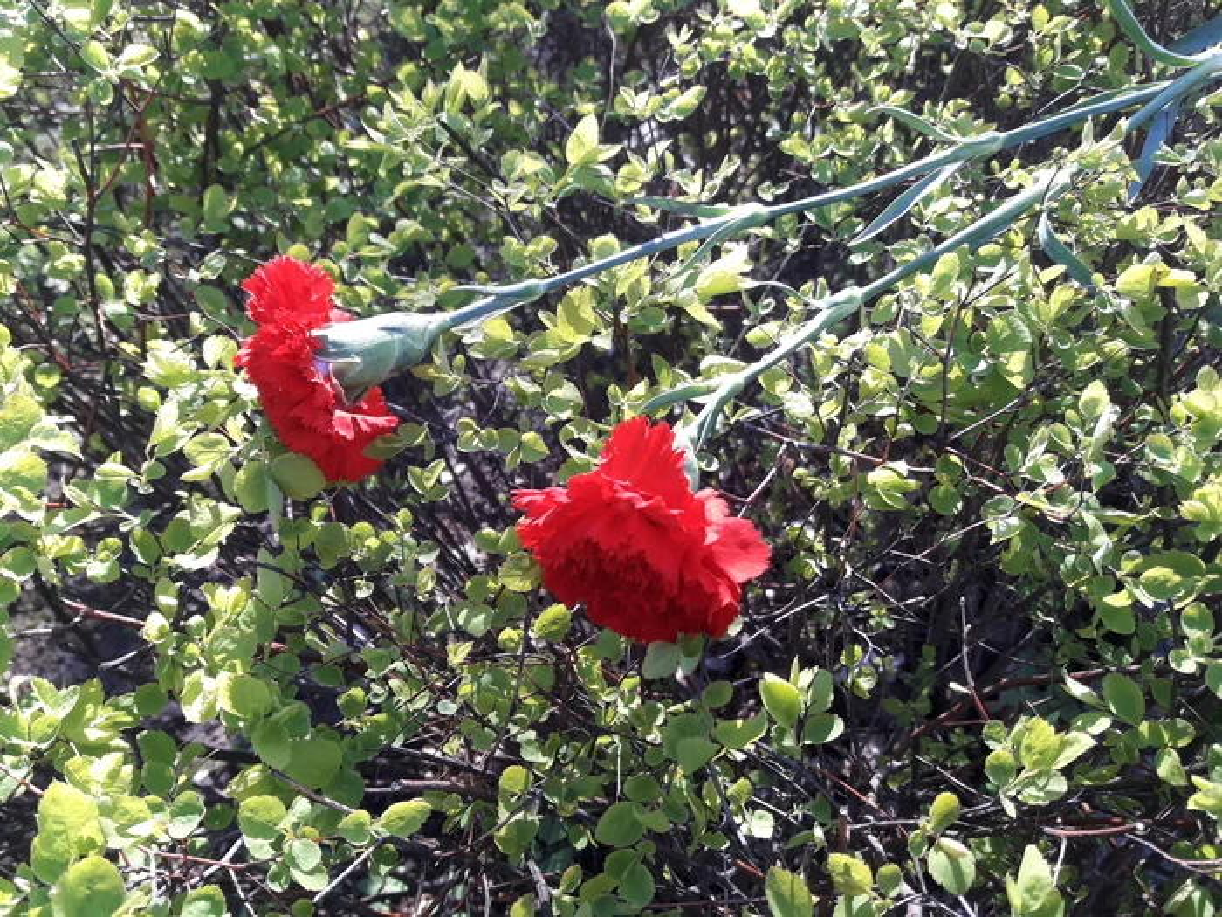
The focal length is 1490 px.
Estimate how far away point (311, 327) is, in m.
0.39
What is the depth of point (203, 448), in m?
0.41
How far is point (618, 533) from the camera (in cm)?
35.8
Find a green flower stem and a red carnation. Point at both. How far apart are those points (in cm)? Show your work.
Green flower stem: pixel (419, 332), depth ≈ 40.8 cm
Red carnation: pixel (643, 542), depth ≈ 35.8 cm
Offset in the image plane ≈ 8.1 cm
Depth offset = 40.8 − 35.8 = 5.0 cm
Distance = √(offset in the image plane² + depth offset²) = √(8.1² + 5.0²) = 9.5 cm
